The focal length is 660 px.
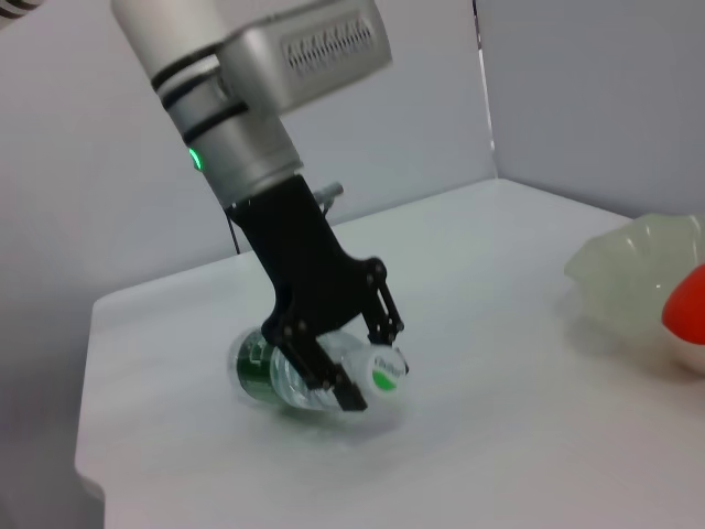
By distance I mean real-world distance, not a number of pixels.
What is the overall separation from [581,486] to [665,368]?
0.139 m

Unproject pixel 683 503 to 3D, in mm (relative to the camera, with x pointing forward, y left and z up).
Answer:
(358, -172, -126)

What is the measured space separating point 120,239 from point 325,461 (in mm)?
527

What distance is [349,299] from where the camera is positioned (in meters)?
0.406

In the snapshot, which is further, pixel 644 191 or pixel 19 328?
pixel 19 328

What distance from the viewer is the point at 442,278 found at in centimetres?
70.4

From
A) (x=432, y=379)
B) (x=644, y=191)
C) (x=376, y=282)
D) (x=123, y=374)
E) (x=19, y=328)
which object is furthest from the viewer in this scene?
(x=19, y=328)

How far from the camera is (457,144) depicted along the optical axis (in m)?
0.986

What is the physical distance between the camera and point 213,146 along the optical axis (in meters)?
0.365

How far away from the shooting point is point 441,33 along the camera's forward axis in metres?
0.928

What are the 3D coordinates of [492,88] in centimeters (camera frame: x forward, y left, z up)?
(95.8, -19.0, 25.4)

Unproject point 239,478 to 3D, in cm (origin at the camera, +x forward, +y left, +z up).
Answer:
(45.7, 8.2, -14.5)

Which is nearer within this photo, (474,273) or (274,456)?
(274,456)

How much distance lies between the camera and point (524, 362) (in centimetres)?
52.0

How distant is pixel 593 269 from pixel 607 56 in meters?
0.299

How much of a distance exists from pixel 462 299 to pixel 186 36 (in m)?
0.382

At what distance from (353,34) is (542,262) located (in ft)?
1.353

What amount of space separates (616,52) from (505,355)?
0.378 m

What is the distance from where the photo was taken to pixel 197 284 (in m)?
0.841

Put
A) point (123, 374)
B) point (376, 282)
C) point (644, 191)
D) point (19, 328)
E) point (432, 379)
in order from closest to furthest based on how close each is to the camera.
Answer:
point (376, 282) < point (432, 379) < point (123, 374) < point (644, 191) < point (19, 328)

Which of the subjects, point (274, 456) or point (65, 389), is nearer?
point (274, 456)

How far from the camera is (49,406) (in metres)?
0.902

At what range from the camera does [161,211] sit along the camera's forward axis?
2.860ft
